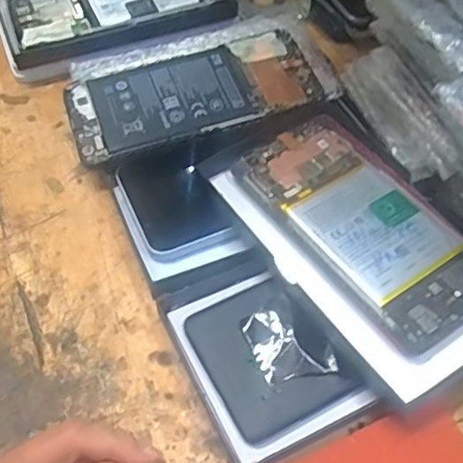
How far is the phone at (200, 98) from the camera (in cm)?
40.0
